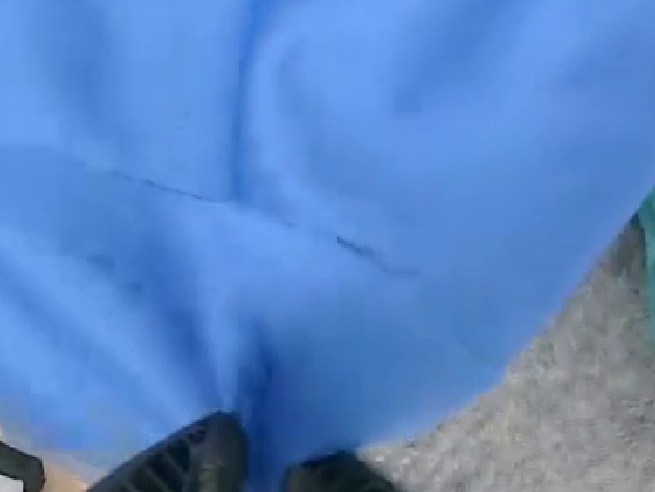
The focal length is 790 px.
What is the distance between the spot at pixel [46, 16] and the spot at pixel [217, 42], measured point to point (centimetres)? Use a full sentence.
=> The spot at pixel [46, 16] and the spot at pixel [217, 42] sit about 3.6 centimetres from each other.
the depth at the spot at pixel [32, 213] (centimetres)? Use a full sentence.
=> As far as I can tell, the spot at pixel [32, 213] is 17.1 centimetres from the camera.
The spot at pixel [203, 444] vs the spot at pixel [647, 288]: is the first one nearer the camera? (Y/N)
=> Y
